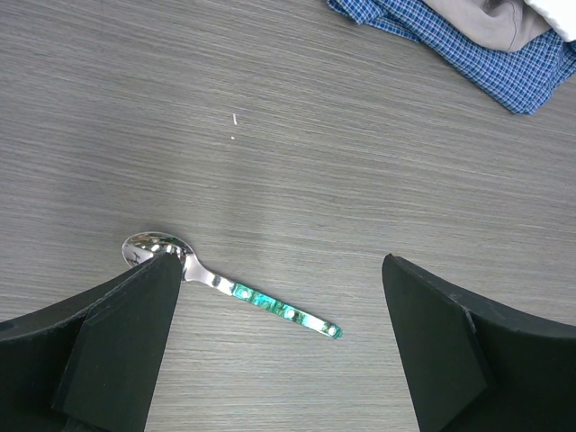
Find a spoon. Give the pixel, then the depth in metres.
(230,288), 0.316 m
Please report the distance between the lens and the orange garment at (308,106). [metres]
no orange garment visible
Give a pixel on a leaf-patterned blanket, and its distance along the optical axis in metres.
no leaf-patterned blanket in this image
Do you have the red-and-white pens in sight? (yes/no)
no
